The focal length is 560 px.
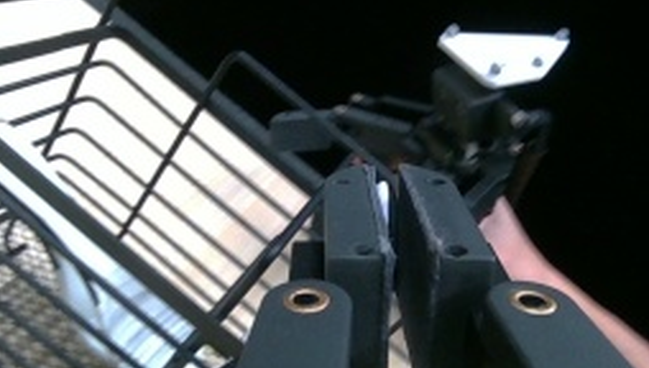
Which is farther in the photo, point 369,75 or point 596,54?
point 369,75

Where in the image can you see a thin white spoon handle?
(381,203)

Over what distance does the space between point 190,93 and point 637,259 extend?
50.91 inches

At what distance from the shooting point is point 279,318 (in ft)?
0.223

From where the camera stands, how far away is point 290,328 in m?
0.066

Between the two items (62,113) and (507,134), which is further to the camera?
(507,134)

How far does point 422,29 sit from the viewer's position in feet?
3.737

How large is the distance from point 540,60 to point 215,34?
111.2cm

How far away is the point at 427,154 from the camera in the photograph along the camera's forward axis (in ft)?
1.044

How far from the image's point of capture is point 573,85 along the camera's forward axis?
109.6cm

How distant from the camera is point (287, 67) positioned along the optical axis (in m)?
1.283

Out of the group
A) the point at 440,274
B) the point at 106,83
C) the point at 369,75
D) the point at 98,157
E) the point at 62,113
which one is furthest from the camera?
the point at 369,75

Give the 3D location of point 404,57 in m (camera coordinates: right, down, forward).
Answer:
(0.172, -0.270, 1.178)

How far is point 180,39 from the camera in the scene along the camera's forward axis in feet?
4.414

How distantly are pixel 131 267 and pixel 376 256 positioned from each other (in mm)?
77

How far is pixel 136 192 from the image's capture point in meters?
0.336

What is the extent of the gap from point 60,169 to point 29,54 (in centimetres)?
16.5

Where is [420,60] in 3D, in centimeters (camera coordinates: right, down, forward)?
(20.4, -26.3, 117.0)
